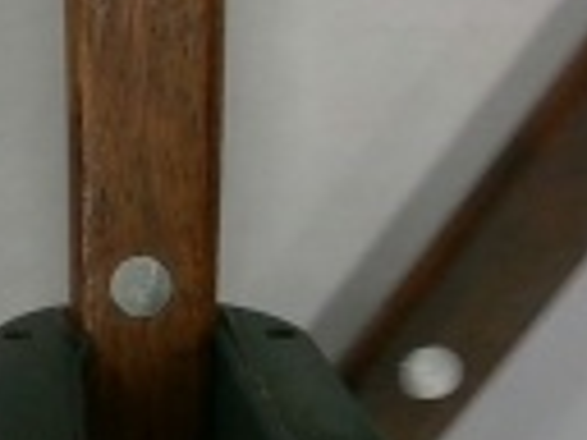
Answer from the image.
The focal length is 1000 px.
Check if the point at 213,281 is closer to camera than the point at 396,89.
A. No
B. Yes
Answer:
B
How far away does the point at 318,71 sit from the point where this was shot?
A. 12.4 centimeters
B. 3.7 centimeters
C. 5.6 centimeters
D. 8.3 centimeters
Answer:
A
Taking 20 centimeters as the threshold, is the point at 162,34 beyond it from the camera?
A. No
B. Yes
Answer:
A
